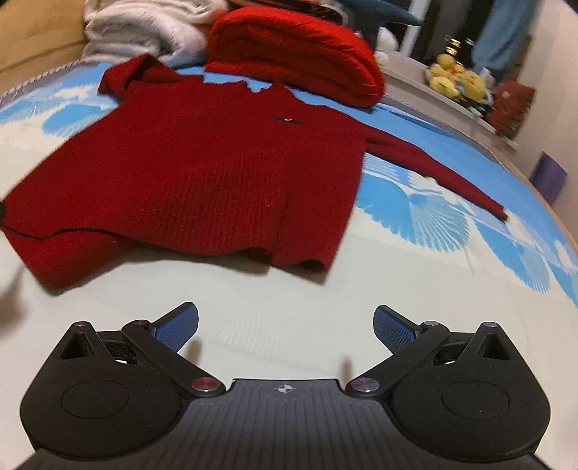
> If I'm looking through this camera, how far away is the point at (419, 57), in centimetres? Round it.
Maybe 170 centimetres.
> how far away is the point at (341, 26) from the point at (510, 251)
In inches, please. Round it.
Roughly 33 inches.
